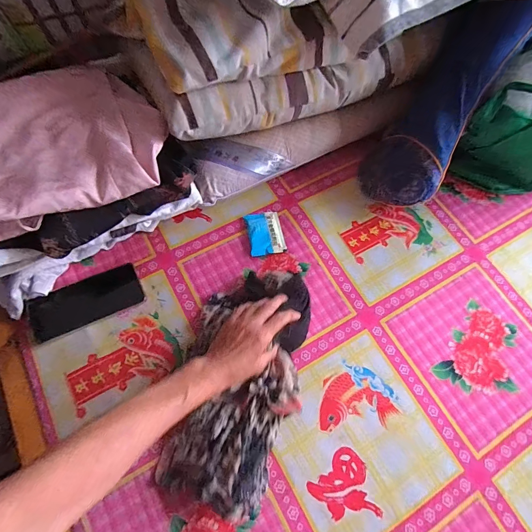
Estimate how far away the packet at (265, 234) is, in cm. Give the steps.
Edge pixels: (260, 212), (268, 255)
Real size ≈ 7.8 cm
Size in the image = √((268 - 260)² + (255 - 212)²) = 44 px
Focal length ≈ 320 px
Distance = focal length × real size / size in the image = 320 × 7.8 / 44 = 56.7 cm
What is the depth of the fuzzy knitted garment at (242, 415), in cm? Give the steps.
Edge pixels: (292, 273), (225, 519)
Real size ≈ 36.9 cm
Size in the image = √((292 - 225)² + (519 - 273)²) = 255 px
Distance = focal length × real size / size in the image = 320 × 36.9 / 255 = 46.3 cm
